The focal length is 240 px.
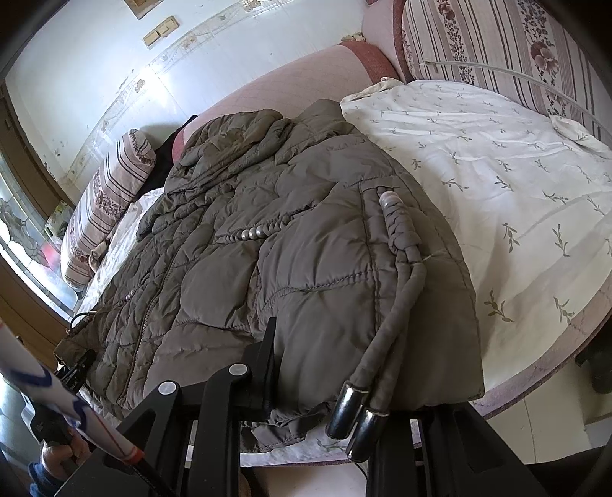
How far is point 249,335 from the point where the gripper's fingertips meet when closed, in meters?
0.033

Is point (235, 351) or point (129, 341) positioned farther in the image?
point (129, 341)

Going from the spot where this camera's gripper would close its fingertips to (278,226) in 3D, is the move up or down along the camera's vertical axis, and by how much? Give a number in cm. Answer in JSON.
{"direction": "up", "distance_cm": 6.7}

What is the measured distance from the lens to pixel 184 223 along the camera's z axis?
1.150 feet

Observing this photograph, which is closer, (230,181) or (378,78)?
(230,181)

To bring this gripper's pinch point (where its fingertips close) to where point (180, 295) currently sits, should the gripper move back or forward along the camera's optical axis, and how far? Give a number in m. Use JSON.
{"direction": "forward", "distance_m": 0.060}

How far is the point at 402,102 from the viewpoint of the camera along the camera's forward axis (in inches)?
14.74

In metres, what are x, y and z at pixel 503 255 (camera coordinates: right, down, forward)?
(0.124, -0.005, 0.106)

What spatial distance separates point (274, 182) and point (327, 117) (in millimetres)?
174

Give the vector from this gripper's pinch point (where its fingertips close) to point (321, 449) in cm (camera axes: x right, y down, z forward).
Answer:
(1.0, 7.2, -2.3)

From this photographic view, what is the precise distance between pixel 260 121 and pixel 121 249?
25.90 inches

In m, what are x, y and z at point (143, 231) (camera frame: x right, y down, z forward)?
(-0.343, -0.072, 0.422)

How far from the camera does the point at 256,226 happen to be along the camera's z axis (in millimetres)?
208

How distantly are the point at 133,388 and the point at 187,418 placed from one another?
0.141m

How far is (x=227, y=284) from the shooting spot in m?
0.166

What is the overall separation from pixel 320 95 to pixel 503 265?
2.209 feet

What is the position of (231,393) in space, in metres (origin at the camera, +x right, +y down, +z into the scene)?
(-0.023, 0.041, 0.064)

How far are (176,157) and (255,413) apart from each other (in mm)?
874

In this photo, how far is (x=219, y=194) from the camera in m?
0.358

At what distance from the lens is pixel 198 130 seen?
17.56 inches

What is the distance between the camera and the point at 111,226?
72.5cm

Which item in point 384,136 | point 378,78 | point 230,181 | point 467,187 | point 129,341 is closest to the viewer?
point 467,187

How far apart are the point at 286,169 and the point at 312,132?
3.60 inches

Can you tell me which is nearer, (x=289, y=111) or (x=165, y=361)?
(x=165, y=361)

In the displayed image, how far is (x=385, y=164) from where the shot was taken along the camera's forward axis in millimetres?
175

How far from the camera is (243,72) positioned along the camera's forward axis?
0.695 meters

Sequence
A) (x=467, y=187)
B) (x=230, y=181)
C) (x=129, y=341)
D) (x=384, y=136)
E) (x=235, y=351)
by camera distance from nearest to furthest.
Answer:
(x=235, y=351) → (x=467, y=187) → (x=129, y=341) → (x=384, y=136) → (x=230, y=181)
